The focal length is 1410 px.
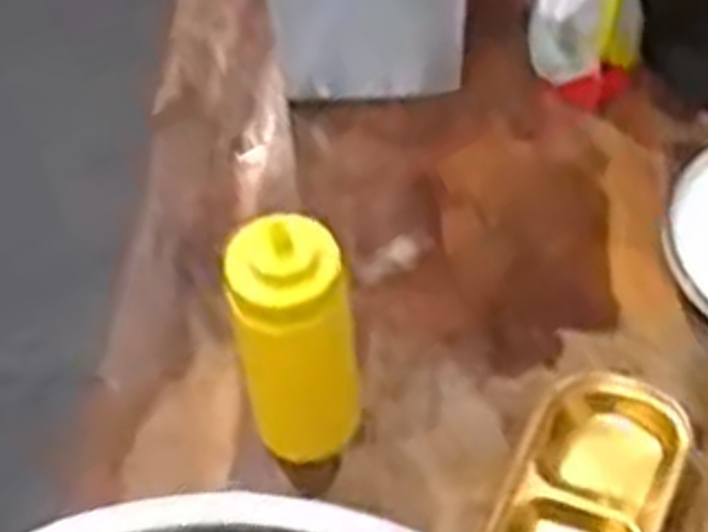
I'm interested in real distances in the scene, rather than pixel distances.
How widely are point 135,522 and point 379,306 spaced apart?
26.0 centimetres

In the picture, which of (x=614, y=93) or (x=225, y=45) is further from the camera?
(x=225, y=45)

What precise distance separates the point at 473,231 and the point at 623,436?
0.596 ft

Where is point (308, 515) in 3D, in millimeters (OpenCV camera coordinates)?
(-20, 110, 620)

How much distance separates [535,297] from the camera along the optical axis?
0.846 m

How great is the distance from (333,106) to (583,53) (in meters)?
0.167

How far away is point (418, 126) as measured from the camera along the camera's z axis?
36.05 inches

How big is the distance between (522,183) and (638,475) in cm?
22.5

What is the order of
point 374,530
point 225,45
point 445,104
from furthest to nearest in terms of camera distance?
point 225,45
point 445,104
point 374,530

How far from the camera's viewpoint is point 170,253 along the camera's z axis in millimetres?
928

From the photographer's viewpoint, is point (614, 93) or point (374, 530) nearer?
point (374, 530)

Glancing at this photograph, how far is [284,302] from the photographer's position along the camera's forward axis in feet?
2.222

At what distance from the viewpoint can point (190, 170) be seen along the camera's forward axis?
0.924m

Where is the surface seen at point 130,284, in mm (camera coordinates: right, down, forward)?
(-146, 12, 931)

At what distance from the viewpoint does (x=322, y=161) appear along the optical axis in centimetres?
90.9

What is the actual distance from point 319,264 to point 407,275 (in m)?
0.190

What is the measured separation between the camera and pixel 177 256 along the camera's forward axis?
36.54 inches

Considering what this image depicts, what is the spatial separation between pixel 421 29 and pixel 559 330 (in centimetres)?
21.5

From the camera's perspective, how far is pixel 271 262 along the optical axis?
67.8 centimetres

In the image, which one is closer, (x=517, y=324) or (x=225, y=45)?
(x=517, y=324)

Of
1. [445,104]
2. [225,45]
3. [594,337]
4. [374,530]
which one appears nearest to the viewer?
[374,530]

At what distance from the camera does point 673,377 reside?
830 mm

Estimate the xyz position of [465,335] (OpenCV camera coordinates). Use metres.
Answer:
(0.067, 0.042, 0.842)
